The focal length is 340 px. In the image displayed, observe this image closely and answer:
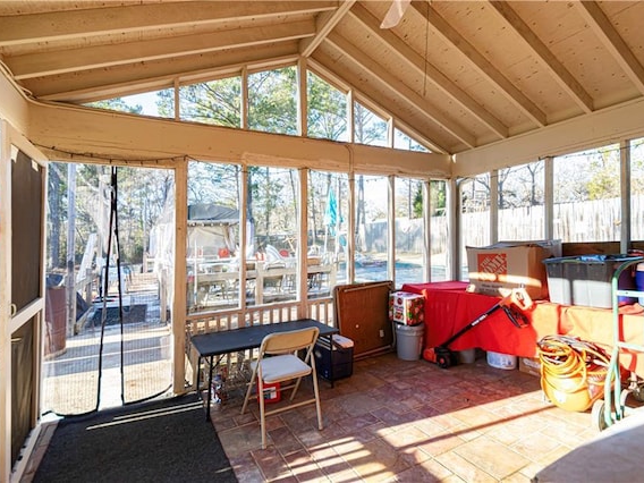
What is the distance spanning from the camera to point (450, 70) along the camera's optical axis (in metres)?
4.09

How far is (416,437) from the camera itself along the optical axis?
2720 mm

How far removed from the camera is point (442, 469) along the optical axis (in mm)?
2341

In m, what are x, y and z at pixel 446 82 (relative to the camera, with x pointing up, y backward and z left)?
(1.93, -4.20, -1.50)

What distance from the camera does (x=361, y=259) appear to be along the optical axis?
4.75 meters

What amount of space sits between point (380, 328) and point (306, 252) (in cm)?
149

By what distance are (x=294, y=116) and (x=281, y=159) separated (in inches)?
25.1

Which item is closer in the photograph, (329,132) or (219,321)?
(219,321)

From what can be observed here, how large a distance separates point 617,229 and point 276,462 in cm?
408

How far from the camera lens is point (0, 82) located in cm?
241

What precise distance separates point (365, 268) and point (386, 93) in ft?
8.01

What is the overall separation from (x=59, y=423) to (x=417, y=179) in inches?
202

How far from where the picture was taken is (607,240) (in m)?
3.80

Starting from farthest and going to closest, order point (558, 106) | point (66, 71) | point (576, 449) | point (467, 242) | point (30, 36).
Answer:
point (467, 242) → point (558, 106) → point (66, 71) → point (30, 36) → point (576, 449)

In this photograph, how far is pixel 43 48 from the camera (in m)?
2.67

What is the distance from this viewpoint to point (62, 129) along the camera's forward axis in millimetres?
3048

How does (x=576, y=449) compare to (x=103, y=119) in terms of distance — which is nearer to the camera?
(x=576, y=449)

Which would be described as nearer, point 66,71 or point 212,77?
point 66,71

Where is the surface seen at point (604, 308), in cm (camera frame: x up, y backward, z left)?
(-61, -316, -254)

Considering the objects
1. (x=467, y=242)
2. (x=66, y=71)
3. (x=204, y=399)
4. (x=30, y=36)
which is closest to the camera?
(x=30, y=36)

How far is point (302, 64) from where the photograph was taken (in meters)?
4.27

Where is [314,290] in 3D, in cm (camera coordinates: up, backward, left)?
(-64, -442, 10)

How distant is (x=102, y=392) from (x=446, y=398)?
3.34 meters
